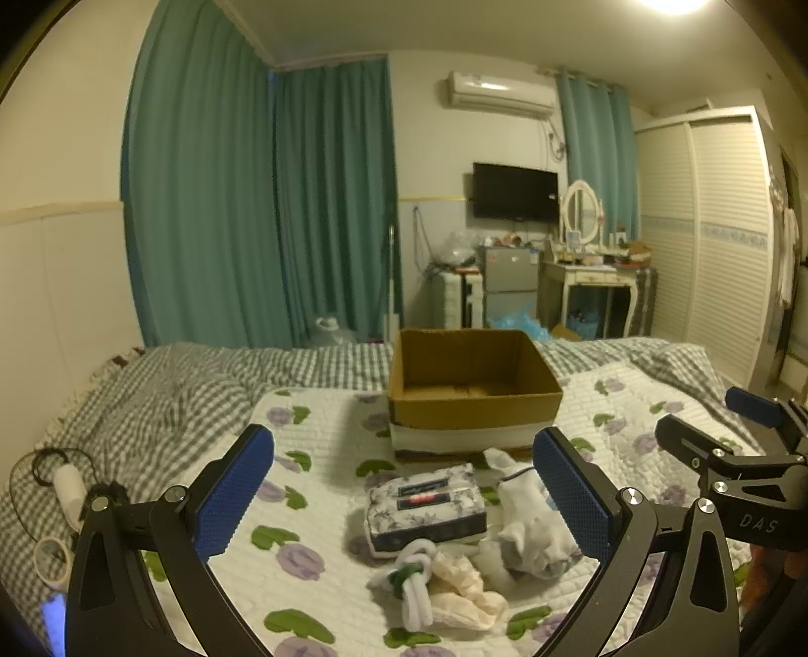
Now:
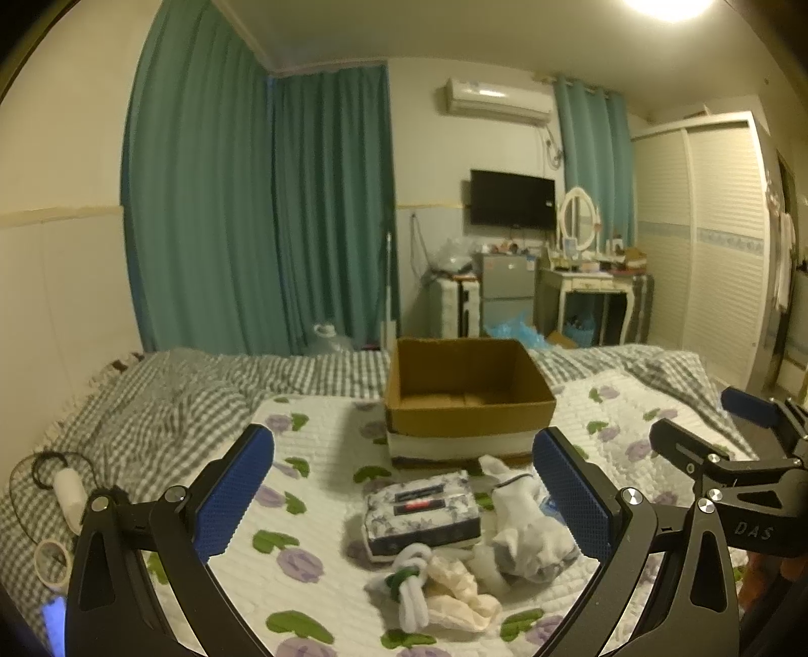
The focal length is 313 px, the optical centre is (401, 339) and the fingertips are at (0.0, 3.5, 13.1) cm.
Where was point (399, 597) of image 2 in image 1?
[402, 594]
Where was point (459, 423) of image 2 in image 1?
[464, 414]
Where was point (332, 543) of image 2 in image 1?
[333, 538]
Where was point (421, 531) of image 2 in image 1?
[426, 526]
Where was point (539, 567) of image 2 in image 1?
[547, 563]
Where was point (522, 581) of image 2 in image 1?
[529, 577]
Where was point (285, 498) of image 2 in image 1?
[285, 492]
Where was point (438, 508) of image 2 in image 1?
[443, 502]
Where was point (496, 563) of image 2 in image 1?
[502, 559]
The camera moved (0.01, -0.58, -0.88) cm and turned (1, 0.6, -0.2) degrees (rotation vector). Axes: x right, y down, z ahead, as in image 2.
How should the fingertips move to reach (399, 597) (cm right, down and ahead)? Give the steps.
Match in image 1: (402, 594)
Lens distortion: too large to triangulate
Depth by eye ≈ 20.2 cm
Right of the camera ≈ -0.2 cm
Down from the camera ≈ 22.3 cm
From the fingertips = (right, down, depth) - fingertips = (-0.2, 22.3, 20.2) - (0.0, 3.5, 13.1) = (-0.2, 18.8, 7.1) cm
Between the fingers? no
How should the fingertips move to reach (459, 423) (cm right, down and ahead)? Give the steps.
Match in image 1: (464, 414)
Lens distortion: small
Corrected for the turn = (464, 414) rotated by (-1, -0.6, 0.2) degrees = (461, 420)
Disparity in y = 420 - 423 = -3 px, too small to triangulate
Depth by eye ≈ 35.7 cm
Right of the camera ≈ 6.9 cm
Down from the camera ≈ 9.9 cm
From the fingertips = (right, down, depth) - fingertips = (6.9, 9.9, 35.7) - (0.0, 3.5, 13.1) = (6.9, 6.4, 22.6) cm
Between the fingers? no
